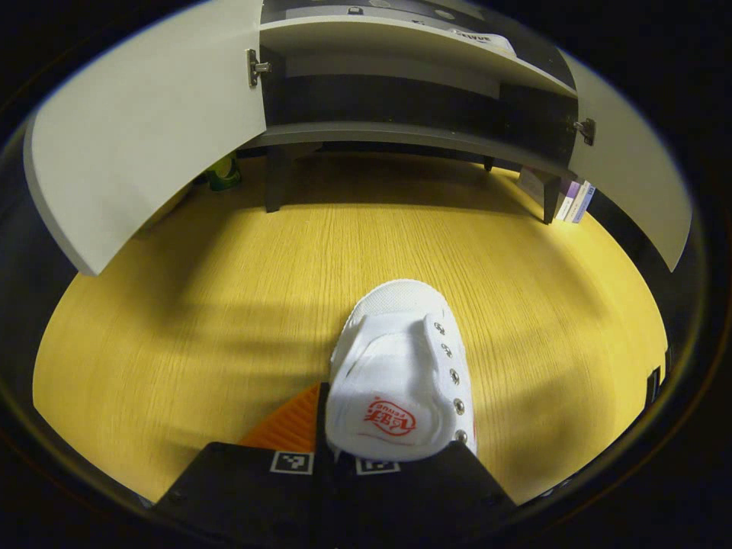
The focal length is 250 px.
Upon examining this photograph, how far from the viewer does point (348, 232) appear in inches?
11.12

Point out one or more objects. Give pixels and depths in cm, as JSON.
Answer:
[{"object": "white shoe", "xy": [402, 374], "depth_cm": 11.7}, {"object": "wooden floor", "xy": [189, 319], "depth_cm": 18.1}]

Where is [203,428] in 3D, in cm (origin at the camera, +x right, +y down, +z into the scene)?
(-11.5, 13.3, 11.5)

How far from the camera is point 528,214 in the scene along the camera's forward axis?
0.358 meters

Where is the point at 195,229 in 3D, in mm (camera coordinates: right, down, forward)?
(-238, -75, 278)

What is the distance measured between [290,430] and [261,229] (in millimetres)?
263

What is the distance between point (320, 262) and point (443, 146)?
0.671 ft

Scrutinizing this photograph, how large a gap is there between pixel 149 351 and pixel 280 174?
277mm

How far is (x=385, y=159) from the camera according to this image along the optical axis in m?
0.471

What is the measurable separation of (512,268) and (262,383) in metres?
0.292

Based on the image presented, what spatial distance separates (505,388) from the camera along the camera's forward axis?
0.158 meters

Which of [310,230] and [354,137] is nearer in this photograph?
[354,137]

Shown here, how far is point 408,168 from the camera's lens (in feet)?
1.433

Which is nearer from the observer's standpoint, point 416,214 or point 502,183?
point 416,214

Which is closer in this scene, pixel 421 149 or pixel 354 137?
pixel 354 137

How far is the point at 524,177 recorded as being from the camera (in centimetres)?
42.3

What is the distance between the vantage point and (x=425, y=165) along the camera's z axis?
18.35 inches

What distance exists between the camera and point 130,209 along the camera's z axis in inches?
2.68
